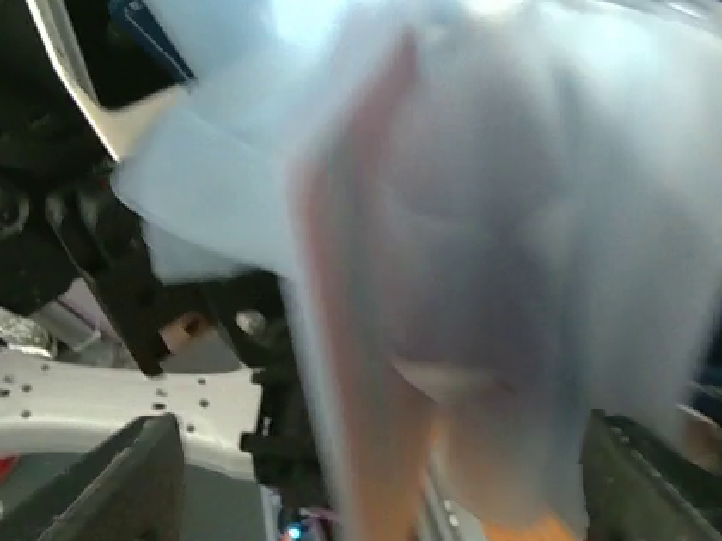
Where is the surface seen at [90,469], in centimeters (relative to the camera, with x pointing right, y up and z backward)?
(-3.0, -2.2, -7.7)

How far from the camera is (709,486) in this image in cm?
7.0

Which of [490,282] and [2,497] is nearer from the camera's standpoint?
[490,282]

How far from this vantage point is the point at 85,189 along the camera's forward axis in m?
0.183

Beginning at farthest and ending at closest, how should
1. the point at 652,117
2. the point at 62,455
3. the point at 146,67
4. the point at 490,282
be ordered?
the point at 62,455 → the point at 146,67 → the point at 490,282 → the point at 652,117

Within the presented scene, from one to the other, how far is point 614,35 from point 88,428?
0.445 meters

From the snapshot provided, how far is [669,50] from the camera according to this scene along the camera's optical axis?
0.079 meters

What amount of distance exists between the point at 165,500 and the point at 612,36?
0.088m

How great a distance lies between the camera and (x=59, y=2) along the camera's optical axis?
144 millimetres

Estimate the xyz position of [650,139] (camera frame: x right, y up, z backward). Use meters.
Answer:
(0.038, 0.017, -0.085)

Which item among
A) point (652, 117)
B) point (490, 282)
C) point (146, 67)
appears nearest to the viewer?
point (652, 117)

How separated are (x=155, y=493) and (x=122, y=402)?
39.3cm

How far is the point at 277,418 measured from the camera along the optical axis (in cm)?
45.9

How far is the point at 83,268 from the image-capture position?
19.3cm

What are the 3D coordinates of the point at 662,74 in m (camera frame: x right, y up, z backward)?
(0.038, 0.024, -0.081)

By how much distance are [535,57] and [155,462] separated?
7.5 centimetres

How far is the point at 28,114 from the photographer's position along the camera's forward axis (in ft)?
0.749

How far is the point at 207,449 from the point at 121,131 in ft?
1.052

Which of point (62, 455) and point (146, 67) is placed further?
point (62, 455)

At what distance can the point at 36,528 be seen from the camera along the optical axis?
0.215 feet

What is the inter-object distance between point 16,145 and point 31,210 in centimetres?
4.3

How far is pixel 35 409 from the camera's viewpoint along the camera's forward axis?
452mm
